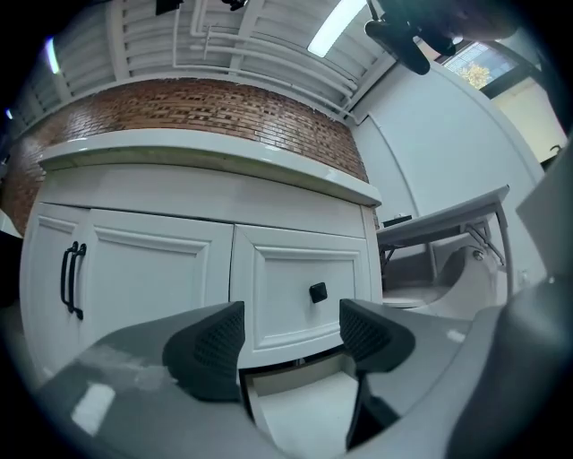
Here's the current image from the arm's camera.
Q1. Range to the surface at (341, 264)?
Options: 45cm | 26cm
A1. 26cm

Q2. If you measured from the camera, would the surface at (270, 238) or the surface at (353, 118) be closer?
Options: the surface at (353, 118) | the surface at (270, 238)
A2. the surface at (270, 238)

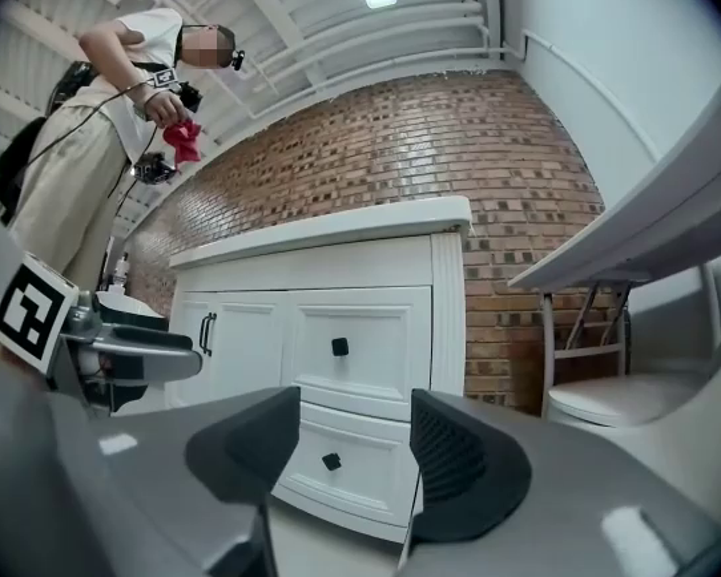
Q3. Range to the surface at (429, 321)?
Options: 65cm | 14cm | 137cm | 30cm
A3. 30cm

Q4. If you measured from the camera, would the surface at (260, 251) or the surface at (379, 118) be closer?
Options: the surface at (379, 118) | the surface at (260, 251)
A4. the surface at (260, 251)

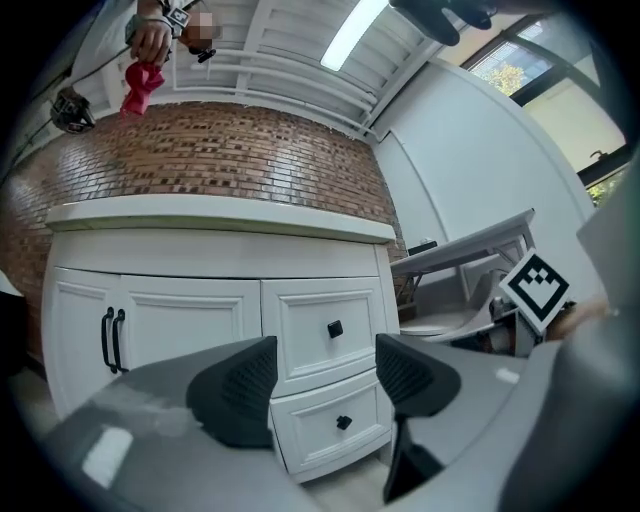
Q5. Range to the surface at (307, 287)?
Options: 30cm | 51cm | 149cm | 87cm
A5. 30cm

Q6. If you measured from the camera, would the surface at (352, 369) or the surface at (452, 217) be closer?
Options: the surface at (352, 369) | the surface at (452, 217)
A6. the surface at (352, 369)

